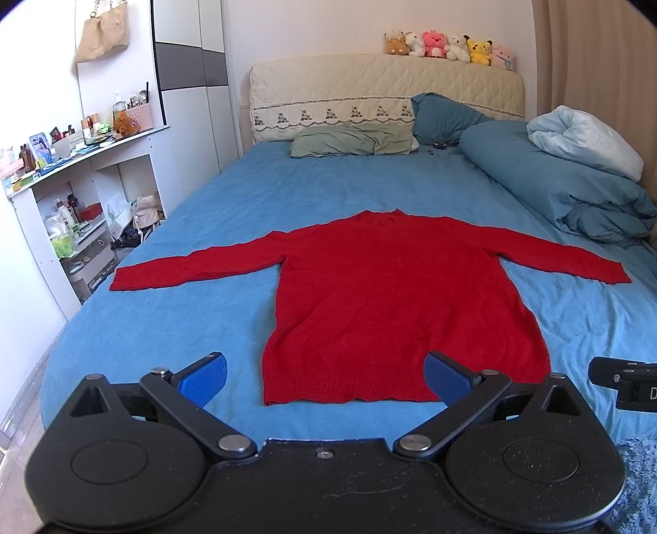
larger camera distance the red long-sleeved sweater at (394, 296) or the spot at pixel (362, 100) = spot at pixel (362, 100)
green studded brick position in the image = Green studded brick not visible.
nearer the camera, the spot at pixel (469, 104) or the spot at pixel (373, 507) = spot at pixel (373, 507)
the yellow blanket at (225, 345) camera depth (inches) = No yellow blanket in this image.
Euclidean the blue bed sheet at (185, 312)–the spot at pixel (591, 316) (inches) = 29.1
